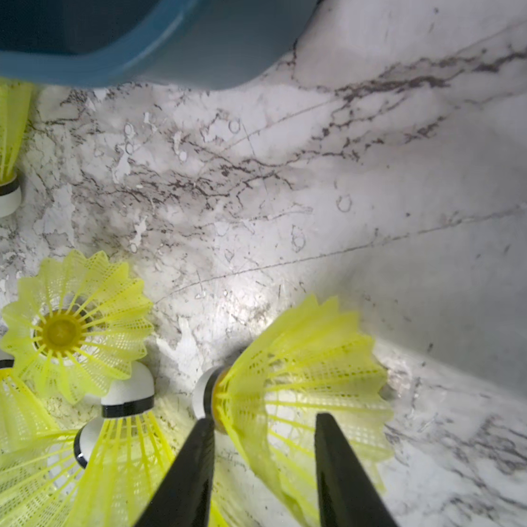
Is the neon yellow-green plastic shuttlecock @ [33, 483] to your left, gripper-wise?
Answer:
yes
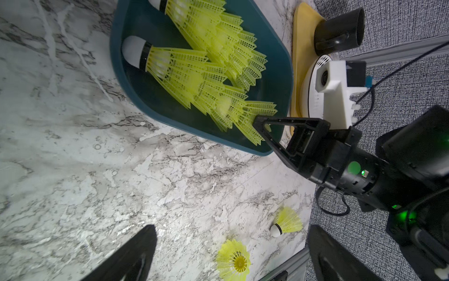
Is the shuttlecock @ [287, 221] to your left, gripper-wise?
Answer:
no
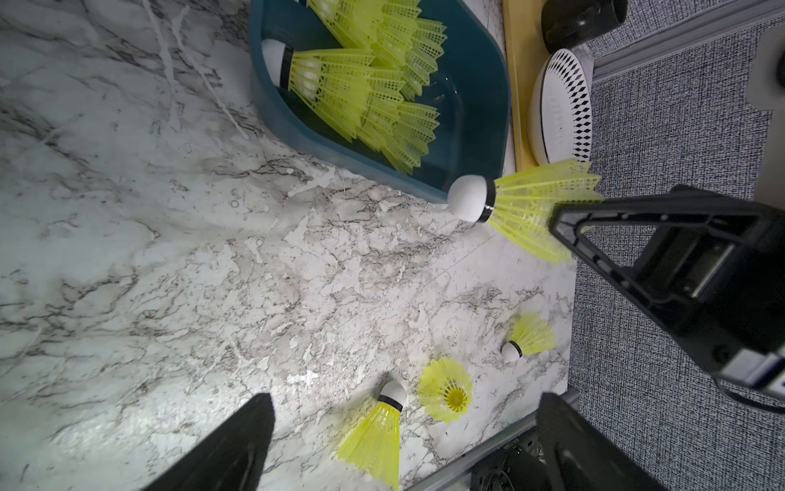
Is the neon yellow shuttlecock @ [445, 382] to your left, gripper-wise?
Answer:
no
